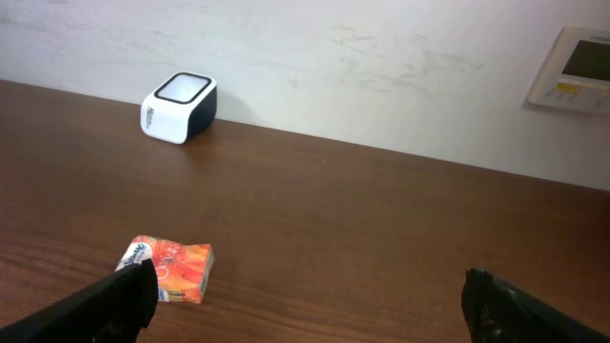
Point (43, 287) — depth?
26.5 cm.

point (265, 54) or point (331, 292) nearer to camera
Point (331, 292).

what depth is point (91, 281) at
27.6 cm.

